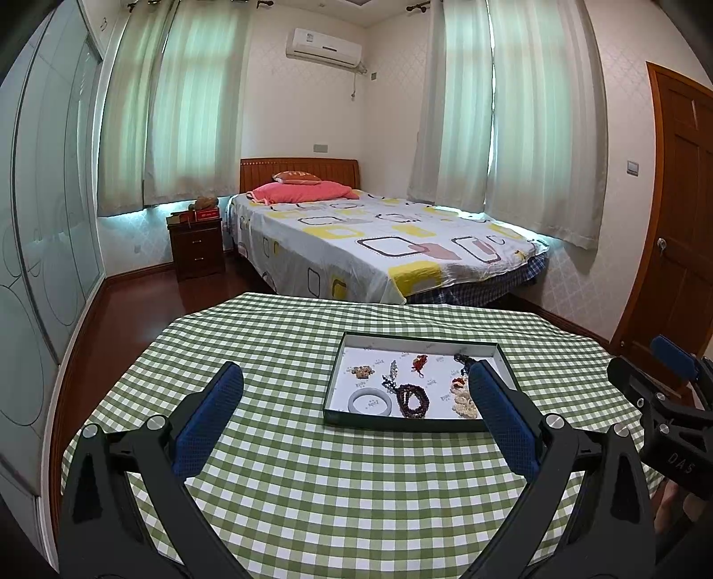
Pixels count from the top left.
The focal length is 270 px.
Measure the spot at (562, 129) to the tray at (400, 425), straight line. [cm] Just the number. 187.9
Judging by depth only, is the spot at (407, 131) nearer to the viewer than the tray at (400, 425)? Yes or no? No.
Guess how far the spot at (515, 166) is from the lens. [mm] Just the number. 1496
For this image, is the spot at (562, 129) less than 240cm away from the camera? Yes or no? Yes.
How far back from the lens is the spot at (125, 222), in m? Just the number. 1.672
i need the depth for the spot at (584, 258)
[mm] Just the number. 1308
